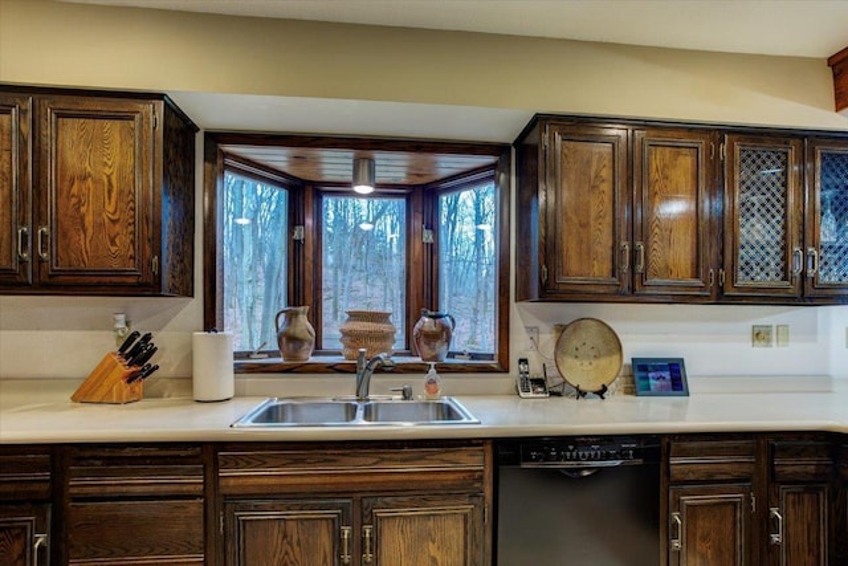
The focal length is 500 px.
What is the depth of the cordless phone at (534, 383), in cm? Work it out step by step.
Edges: (525, 357), (525, 398)
Physical size across the view ≈ 18.6 cm
Apparent size = 398 − 357 = 41 px
Depth = focal length × physical size / apparent size = 500 × 18.6 / 41 = 226.8 cm
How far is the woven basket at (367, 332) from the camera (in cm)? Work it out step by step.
Edges: (339, 333), (395, 333)
Physical size across the view ≈ 27.0 cm
Apparent size = 395 − 339 = 56 px
Depth = focal length × physical size / apparent size = 500 × 27.0 / 56 = 241.1 cm
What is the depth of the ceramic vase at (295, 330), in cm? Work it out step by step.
Edges: (295, 306), (295, 362)
Physical size across the view ≈ 26.3 cm
Apparent size = 362 − 306 = 56 px
Depth = focal length × physical size / apparent size = 500 × 26.3 / 56 = 234.8 cm
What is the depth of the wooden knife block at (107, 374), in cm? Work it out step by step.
Edges: (71, 395), (143, 395)
Physical size across the view ≈ 29.5 cm
Apparent size = 143 − 71 = 72 px
Depth = focal length × physical size / apparent size = 500 × 29.5 / 72 = 204.9 cm
